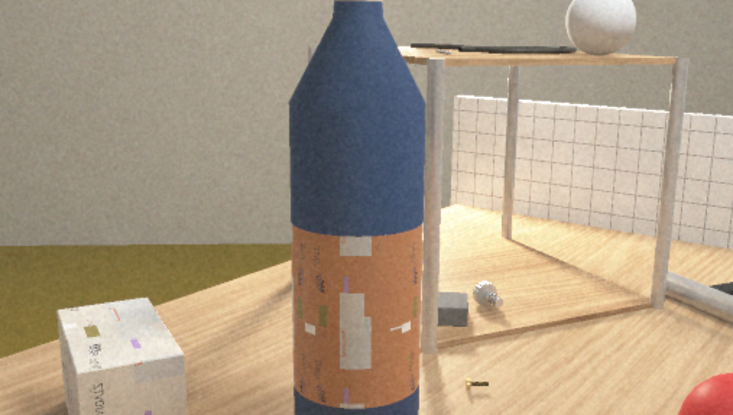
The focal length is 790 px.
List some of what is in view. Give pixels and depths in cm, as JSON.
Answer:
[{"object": "ball", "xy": [600, 19], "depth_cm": 72.5}, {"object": "box", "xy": [123, 386], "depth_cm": 50.1}, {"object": "bottle", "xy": [356, 236], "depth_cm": 48.3}]

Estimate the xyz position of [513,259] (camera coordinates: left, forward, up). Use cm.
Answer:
(-17.9, 94.9, -6.3)

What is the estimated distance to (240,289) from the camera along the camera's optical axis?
85.8 cm

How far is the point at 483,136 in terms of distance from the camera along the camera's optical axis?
47.91 inches

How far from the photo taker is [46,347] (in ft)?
2.319

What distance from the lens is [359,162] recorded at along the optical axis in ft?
1.552

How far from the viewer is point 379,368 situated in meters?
0.506

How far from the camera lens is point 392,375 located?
51.1 centimetres

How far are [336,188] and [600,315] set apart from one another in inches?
16.05

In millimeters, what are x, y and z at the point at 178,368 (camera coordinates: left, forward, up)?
(121, 515, -104)

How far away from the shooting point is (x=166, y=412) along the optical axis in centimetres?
51.8

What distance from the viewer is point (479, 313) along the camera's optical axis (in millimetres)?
772
